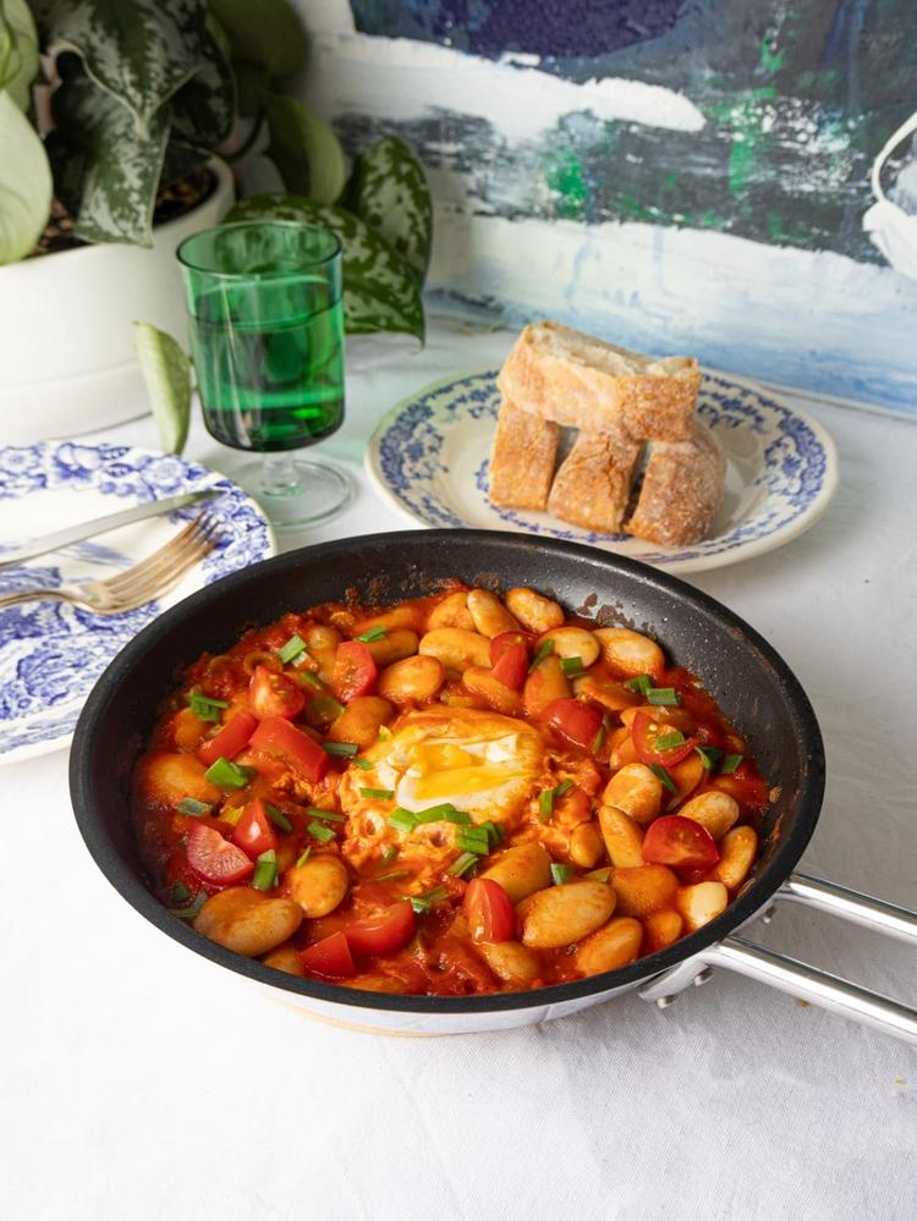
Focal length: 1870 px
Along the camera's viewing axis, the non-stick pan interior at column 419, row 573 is 698 millimetres out.
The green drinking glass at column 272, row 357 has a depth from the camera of 797 millimetres.
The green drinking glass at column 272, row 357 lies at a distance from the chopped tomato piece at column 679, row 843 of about 309 millimetres.
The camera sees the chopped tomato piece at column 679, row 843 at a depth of 598 millimetres.
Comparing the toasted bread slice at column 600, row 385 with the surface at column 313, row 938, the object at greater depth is the toasted bread slice at column 600, row 385.
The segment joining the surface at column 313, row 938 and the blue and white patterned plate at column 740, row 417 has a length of 374 millimetres.
